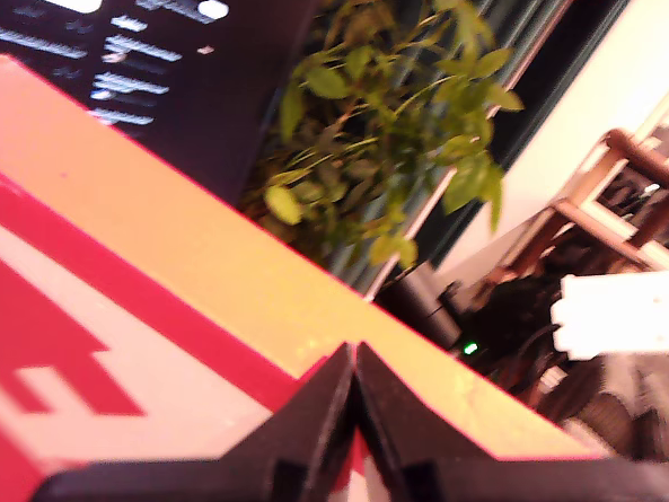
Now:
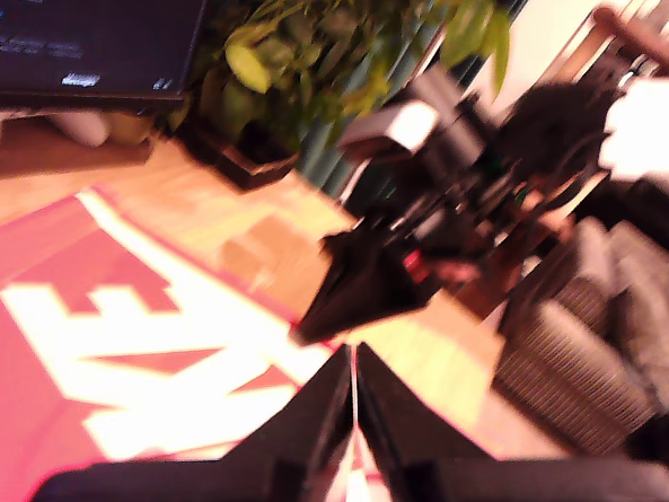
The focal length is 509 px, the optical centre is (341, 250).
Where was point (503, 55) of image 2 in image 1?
[498, 202]
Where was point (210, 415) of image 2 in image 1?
out of view
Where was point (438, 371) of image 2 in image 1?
hidden
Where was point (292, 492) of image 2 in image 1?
on the gripper
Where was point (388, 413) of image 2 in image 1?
on the gripper
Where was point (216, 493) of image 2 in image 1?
on the gripper
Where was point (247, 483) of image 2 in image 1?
on the gripper
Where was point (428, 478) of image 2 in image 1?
on the gripper
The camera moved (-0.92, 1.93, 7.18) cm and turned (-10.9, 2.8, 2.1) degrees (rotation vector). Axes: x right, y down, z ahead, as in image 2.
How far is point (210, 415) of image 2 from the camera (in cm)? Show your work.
Match in image 1: out of view, so can't triangulate
Estimated depth ≈ 39.6 cm
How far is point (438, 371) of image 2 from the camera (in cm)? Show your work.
Match in image 1: hidden, so can't triangulate
Estimated depth ≈ 59.0 cm
